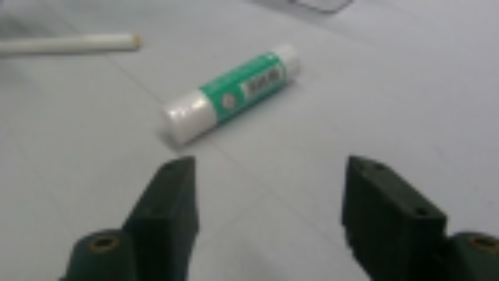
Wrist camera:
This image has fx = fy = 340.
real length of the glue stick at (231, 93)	9.6 cm
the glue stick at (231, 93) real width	2.4 cm
